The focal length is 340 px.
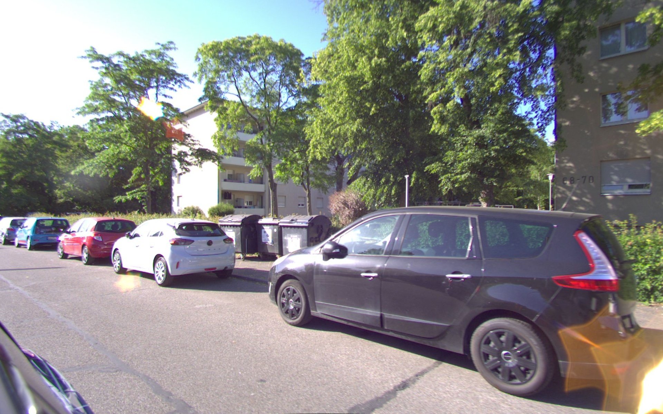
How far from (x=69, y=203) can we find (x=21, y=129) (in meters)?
9.75

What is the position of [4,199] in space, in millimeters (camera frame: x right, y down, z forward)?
(-34962, -619, 37396)

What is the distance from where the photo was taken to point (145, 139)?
2451cm

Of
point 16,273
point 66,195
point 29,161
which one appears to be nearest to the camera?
point 16,273

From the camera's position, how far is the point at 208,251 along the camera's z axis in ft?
25.0

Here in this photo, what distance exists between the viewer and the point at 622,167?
548 inches

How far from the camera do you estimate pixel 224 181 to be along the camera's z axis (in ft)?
124

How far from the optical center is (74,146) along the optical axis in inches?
1928

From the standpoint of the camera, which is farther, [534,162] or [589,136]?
[589,136]

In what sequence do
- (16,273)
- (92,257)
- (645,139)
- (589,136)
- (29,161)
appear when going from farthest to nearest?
1. (29,161)
2. (589,136)
3. (645,139)
4. (92,257)
5. (16,273)

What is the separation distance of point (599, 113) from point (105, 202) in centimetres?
4910

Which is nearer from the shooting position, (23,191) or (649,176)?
(649,176)

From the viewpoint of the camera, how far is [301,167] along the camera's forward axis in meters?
28.6

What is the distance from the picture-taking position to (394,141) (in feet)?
47.3

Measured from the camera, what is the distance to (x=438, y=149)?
48.3 feet

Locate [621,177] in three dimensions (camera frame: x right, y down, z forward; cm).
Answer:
(1192, -111, 1390)

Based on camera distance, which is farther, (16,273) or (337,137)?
(337,137)

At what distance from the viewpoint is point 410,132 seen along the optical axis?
14776mm

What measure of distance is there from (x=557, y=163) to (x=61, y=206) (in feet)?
189

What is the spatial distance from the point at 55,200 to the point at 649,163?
6224 cm

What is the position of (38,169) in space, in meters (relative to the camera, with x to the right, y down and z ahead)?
(-32.06, -3.97, 38.37)

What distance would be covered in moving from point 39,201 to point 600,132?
52908 millimetres

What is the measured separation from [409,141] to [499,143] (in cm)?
396
